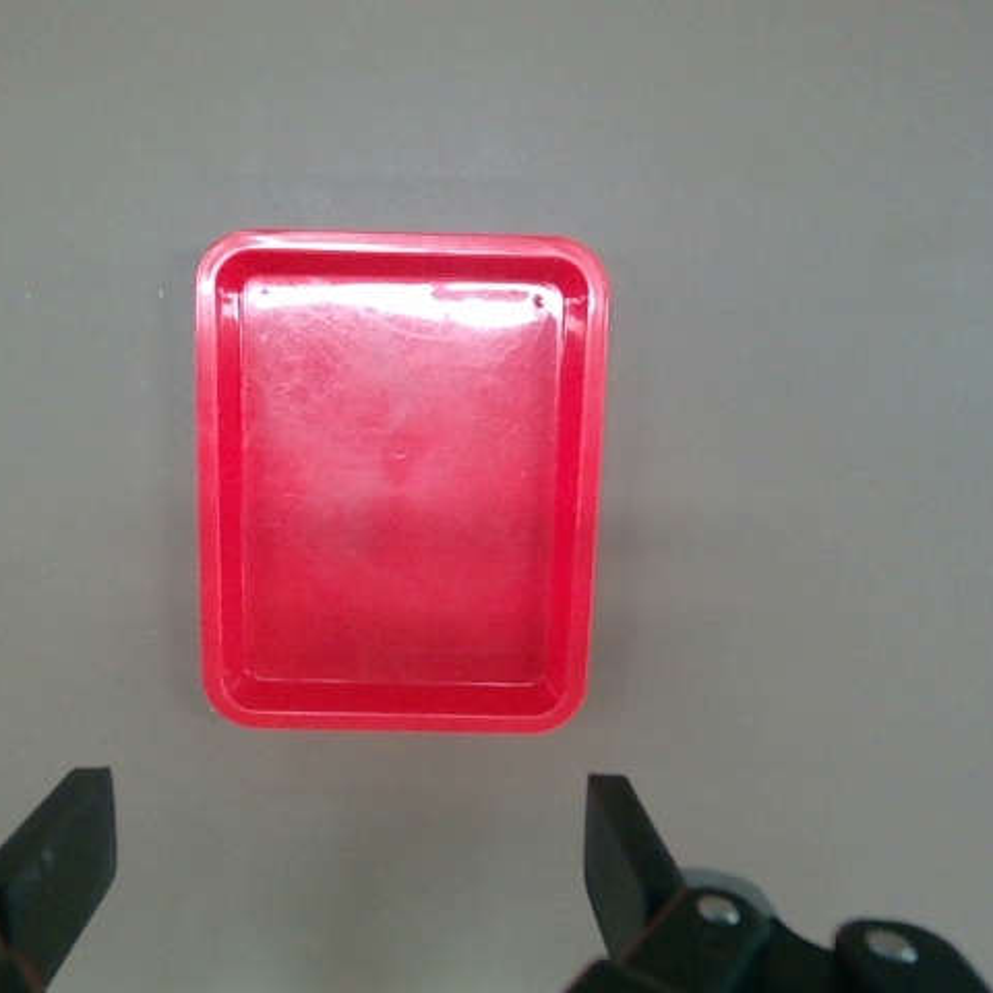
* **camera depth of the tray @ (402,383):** 21.6 inches
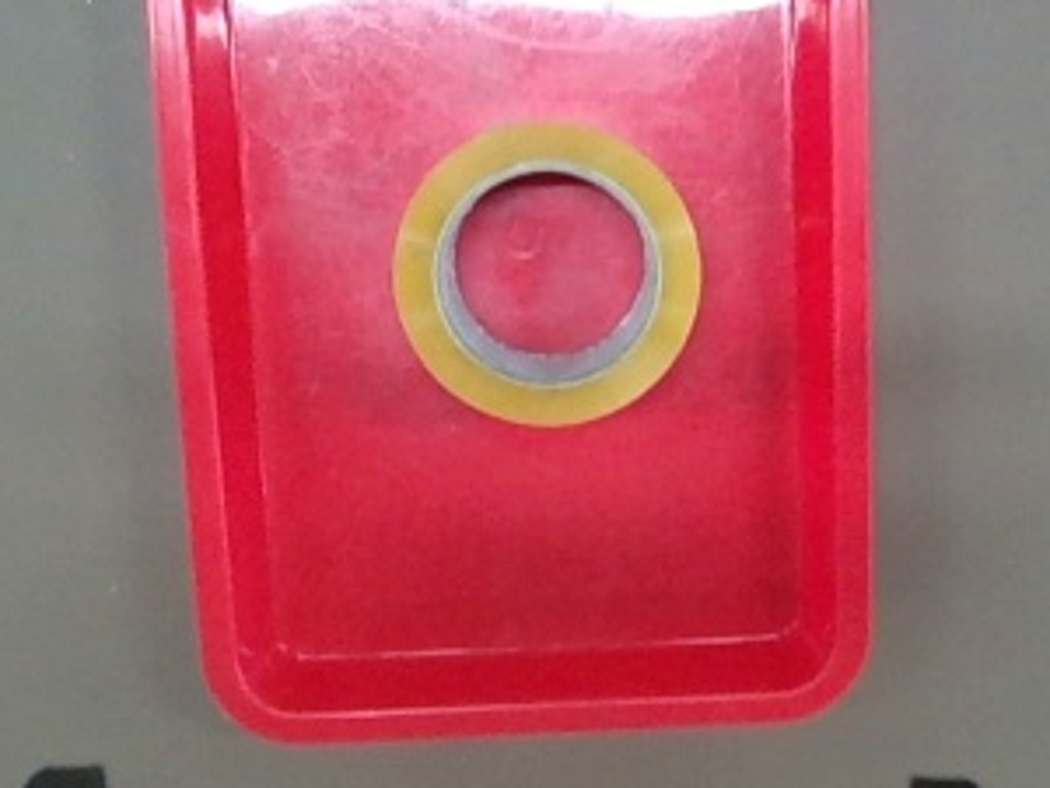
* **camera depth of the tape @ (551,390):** 19.7 inches
